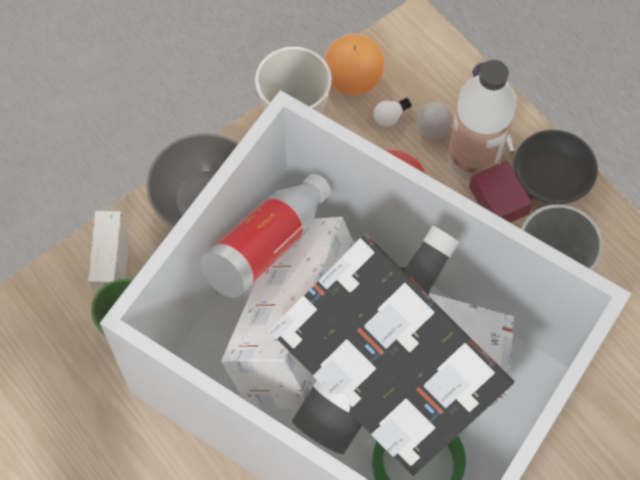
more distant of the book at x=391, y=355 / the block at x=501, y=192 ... The block
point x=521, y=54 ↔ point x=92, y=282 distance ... 3.9 ft
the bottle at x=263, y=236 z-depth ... 4.2 ft
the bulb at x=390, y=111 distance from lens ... 5.0 ft
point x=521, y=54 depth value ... 7.7 ft
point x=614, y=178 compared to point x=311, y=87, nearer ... Point x=311, y=87
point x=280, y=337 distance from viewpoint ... 4.0 ft
